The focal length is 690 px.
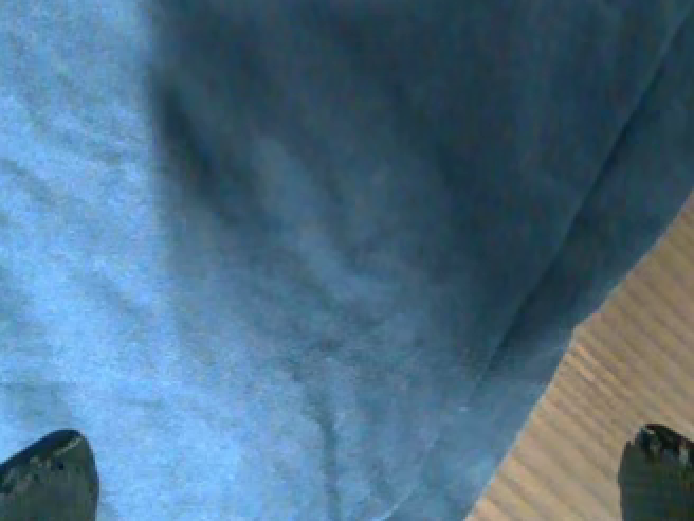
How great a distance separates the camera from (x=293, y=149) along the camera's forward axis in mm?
139

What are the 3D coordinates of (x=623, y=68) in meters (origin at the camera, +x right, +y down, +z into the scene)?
(0.057, -0.040, 0.138)

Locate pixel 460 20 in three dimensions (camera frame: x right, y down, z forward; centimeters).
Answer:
(2.3, -4.8, 13.5)

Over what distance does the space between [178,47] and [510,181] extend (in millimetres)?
72

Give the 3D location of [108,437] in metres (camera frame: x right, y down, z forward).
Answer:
(-0.052, 0.038, 0.152)

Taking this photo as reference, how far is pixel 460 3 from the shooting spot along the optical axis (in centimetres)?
13.4

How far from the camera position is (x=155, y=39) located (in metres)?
0.132

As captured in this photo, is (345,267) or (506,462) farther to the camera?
(506,462)

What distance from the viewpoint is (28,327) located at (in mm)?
144

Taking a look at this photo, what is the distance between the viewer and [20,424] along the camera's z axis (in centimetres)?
15.0

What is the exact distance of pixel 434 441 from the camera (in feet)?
0.510

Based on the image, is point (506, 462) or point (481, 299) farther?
point (506, 462)

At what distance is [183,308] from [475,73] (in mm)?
78

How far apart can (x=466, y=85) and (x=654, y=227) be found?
0.168 feet

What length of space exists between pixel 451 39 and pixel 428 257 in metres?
0.045

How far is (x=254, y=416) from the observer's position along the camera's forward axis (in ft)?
0.498

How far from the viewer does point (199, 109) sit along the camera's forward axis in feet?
0.446

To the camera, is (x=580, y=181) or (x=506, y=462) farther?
(x=506, y=462)

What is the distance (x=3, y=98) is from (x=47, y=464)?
0.080 meters

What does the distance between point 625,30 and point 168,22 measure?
92 mm

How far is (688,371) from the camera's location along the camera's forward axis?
0.557ft
